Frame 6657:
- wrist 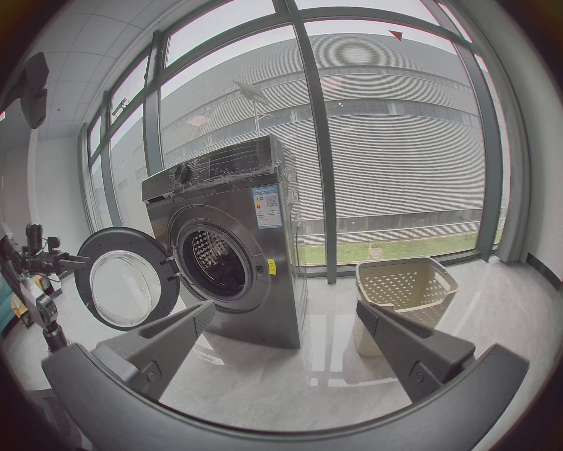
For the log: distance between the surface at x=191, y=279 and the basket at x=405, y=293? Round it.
0.99 m
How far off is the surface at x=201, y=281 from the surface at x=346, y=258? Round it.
0.95 m
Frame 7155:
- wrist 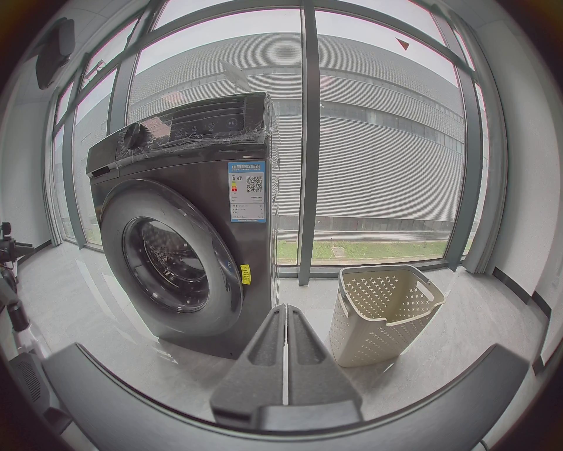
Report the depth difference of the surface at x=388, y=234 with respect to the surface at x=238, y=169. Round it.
0.72 m
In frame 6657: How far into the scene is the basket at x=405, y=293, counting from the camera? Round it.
0.57 m
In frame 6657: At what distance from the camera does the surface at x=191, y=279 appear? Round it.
0.57 m
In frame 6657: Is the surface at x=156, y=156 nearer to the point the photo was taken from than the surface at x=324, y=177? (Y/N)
N
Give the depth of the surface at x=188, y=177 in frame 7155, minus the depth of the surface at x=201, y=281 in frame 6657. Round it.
-0.33 m
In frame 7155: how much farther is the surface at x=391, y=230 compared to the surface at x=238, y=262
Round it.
0.65 m
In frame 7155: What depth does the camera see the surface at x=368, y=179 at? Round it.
0.82 m
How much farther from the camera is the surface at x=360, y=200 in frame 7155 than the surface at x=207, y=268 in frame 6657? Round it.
0.23 m
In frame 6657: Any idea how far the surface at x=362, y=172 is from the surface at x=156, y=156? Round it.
1.73 m
